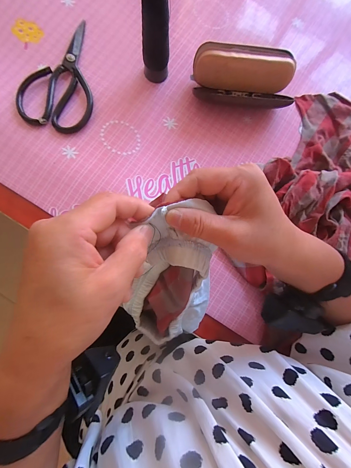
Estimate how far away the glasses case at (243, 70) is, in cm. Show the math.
Edge pixels: (192, 64), (294, 74)
True size ~ 16.1 cm
Size in the image = sqrt((294 - 192)**2 + (74 - 64)**2) = 102 px
Focal length ~ 220 px
Distance = focal length * true size / size in the image = 220 * 16.1 / 102 = 34.7 cm
